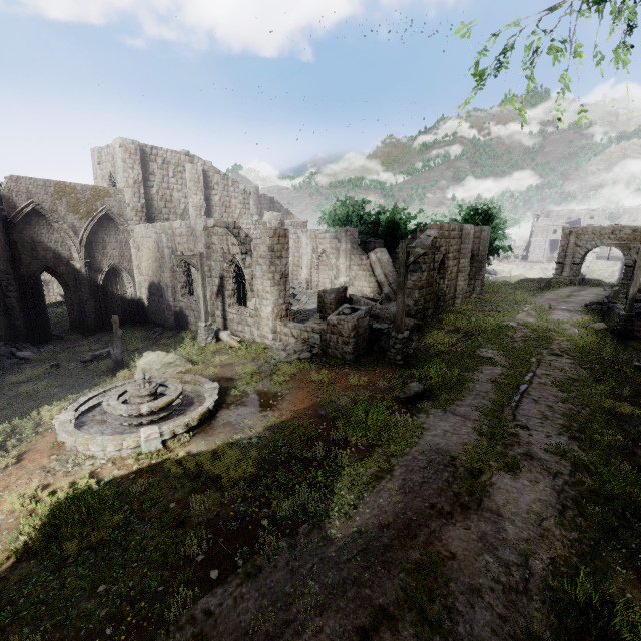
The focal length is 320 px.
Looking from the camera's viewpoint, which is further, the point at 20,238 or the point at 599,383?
the point at 20,238

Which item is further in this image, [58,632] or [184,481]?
[184,481]

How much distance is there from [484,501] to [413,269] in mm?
13861

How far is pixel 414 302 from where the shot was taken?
60.4ft

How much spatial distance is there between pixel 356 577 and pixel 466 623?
1533 mm

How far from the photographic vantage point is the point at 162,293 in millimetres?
23391

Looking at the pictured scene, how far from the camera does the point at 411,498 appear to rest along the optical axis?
6.29 m

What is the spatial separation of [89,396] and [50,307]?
3292 centimetres

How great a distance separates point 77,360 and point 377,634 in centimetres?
1753

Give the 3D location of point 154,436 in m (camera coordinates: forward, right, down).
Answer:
(7.81, -4.04, 2.82)

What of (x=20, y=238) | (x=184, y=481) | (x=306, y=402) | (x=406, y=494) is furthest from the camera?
(x=20, y=238)

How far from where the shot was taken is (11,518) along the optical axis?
6074mm

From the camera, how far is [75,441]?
7734 millimetres

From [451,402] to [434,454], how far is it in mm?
2670

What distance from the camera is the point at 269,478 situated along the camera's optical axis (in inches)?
271

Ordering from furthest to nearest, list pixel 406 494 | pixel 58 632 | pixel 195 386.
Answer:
pixel 195 386 → pixel 406 494 → pixel 58 632

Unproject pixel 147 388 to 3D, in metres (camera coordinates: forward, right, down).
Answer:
(9.23, -4.98, 1.95)

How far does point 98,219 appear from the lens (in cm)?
2245

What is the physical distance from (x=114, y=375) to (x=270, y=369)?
21.1 ft

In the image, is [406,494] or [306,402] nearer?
[406,494]

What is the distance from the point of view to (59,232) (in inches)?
816

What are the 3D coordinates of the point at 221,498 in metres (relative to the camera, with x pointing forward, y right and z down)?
(6.47, -1.99, 3.59)

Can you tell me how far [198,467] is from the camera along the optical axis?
735cm
